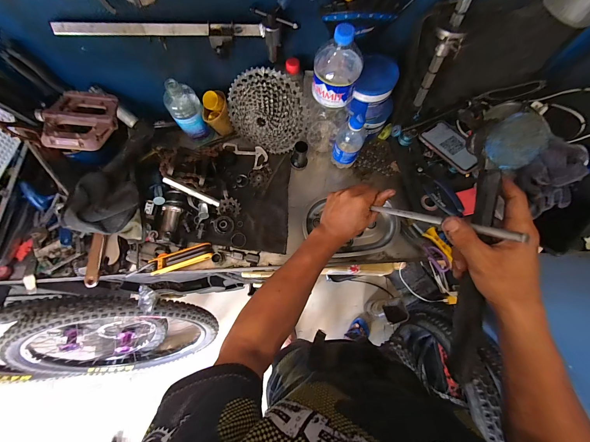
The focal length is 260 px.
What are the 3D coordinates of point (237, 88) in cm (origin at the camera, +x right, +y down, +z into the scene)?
(-12.9, -30.0, 58.3)

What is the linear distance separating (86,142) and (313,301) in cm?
118.5

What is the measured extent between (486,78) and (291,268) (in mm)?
633

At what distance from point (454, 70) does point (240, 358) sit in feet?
2.329

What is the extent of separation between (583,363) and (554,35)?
29.68 inches

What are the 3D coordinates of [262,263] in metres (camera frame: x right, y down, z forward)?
(-0.075, 0.099, 0.599)

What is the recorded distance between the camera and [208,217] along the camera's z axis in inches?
23.83

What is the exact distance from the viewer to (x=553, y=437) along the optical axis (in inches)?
10.97

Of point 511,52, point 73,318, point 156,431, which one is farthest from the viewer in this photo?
point 73,318

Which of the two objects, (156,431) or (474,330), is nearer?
(156,431)

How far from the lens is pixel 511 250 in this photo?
0.276 metres

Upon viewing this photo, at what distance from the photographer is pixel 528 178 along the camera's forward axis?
555 mm

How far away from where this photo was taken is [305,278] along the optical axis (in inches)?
16.42

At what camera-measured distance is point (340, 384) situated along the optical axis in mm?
396

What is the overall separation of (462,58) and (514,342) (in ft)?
1.854

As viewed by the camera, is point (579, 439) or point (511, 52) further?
point (511, 52)

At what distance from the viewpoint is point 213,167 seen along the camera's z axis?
0.620 meters

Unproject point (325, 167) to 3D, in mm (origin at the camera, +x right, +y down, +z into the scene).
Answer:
(80, -141, 679)

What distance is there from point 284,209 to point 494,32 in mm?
569

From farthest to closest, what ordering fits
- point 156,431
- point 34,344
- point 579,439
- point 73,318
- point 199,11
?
1. point 34,344
2. point 73,318
3. point 199,11
4. point 579,439
5. point 156,431

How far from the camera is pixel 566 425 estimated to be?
274 millimetres

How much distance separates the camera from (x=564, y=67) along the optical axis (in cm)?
61.5
